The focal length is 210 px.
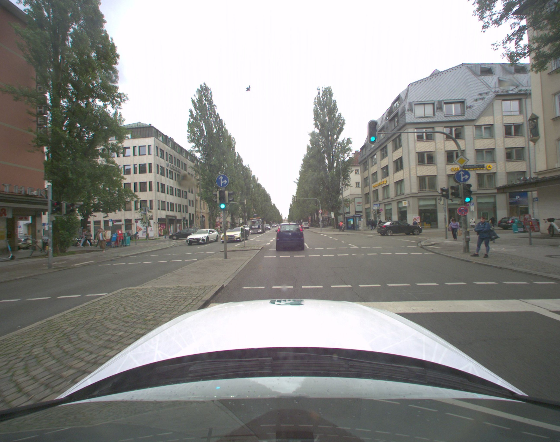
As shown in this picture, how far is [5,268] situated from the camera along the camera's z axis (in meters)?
9.97

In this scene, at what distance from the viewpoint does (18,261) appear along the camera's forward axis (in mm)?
12137

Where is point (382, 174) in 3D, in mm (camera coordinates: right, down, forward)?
(17660, -8023, 37539)

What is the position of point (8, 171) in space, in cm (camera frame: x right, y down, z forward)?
(-2048, -356, 1556)

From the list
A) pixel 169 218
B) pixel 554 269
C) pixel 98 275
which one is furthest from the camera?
pixel 169 218

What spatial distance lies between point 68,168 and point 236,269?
572 inches

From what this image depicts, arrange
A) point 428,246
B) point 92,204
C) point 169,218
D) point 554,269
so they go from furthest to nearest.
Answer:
1. point 169,218
2. point 92,204
3. point 428,246
4. point 554,269

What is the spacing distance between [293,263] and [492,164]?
119ft

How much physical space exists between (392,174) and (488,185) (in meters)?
12.0

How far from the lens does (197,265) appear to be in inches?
342

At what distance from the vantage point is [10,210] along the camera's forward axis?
15056 millimetres

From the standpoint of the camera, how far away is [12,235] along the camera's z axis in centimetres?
1712

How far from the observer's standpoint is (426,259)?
846cm

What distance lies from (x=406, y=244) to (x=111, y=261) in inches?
699

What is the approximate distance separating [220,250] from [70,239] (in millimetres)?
10547

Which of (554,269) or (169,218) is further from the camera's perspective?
(169,218)

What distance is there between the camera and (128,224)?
3826 cm

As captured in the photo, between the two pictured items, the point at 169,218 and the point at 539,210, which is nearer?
the point at 539,210

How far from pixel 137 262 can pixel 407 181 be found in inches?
1278

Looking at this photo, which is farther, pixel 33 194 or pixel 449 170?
pixel 449 170

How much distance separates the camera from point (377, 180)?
4060 cm

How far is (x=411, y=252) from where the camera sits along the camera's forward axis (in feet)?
34.6

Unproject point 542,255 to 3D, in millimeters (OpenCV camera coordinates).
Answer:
(9717, 1340, 7881)
